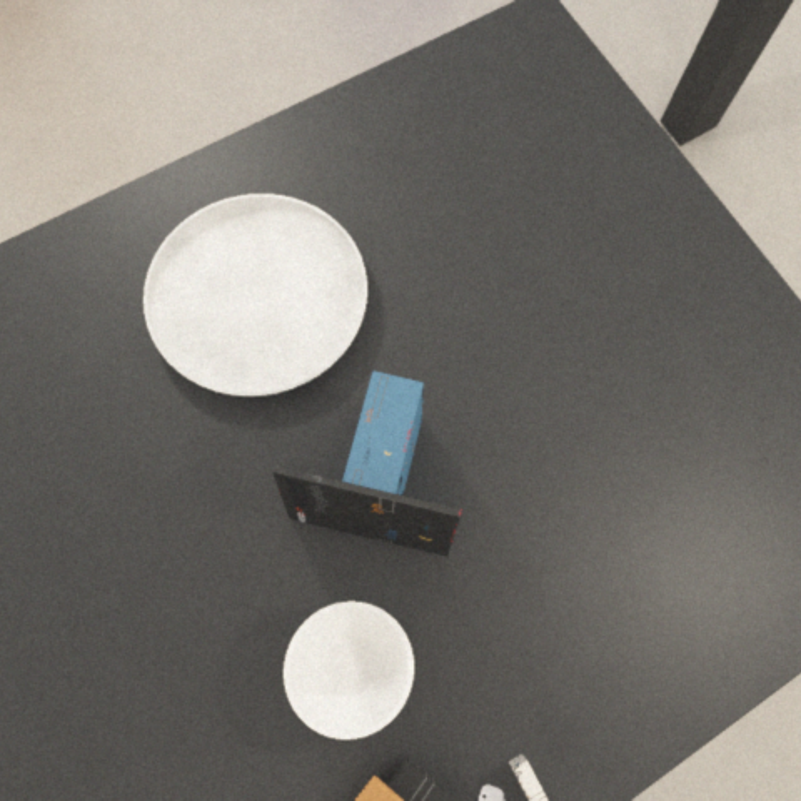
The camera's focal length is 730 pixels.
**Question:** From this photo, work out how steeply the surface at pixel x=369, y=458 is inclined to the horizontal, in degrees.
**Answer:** 0 degrees

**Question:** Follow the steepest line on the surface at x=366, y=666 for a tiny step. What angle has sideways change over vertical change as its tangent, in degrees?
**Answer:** 90 degrees

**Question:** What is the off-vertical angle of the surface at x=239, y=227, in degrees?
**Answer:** 70 degrees

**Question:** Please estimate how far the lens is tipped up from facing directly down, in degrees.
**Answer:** 17 degrees

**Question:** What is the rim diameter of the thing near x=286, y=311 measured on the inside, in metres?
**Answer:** 0.239 m

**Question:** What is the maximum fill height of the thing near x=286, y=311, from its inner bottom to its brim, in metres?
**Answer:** 0.024 m

